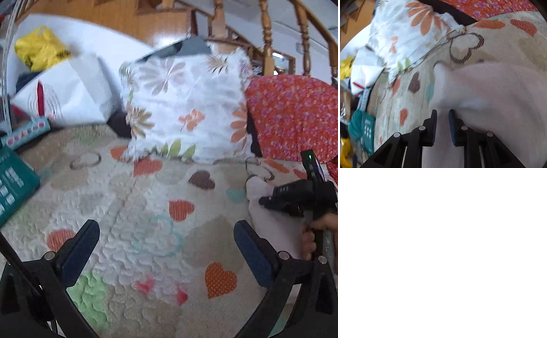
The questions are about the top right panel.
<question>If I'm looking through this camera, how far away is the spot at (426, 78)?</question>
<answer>9.3 in.</answer>
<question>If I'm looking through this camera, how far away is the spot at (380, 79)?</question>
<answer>22.1 in.</answer>
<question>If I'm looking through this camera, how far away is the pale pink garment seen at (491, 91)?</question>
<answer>3.7 in.</answer>
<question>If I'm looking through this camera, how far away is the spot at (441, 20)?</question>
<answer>8.7 in.</answer>
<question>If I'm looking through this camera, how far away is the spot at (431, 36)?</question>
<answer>9.5 in.</answer>
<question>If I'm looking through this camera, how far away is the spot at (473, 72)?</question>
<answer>4.8 in.</answer>
